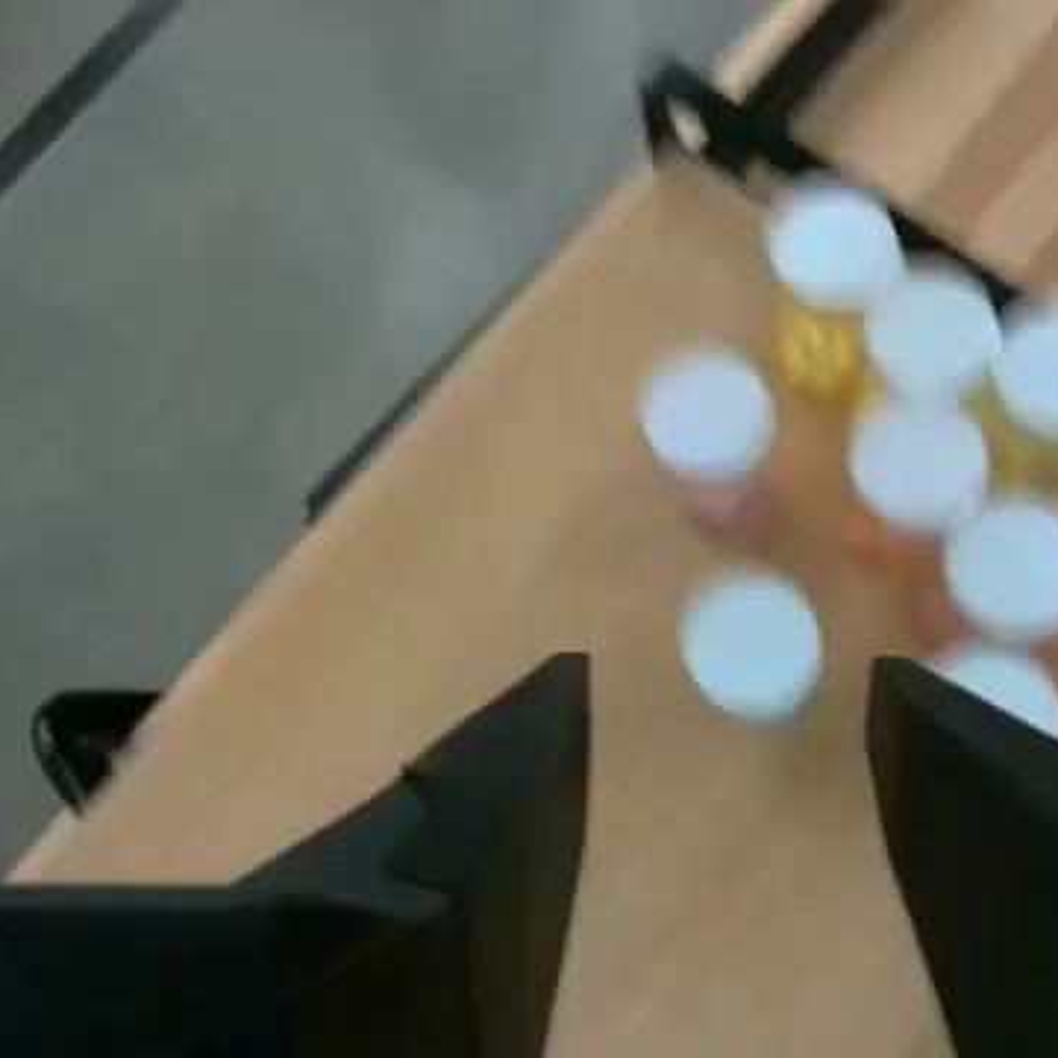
the white cap at [747, 630] distance from lens: 17.9 centimeters
the white cap at [747, 630] physical width: 2.5 centimeters
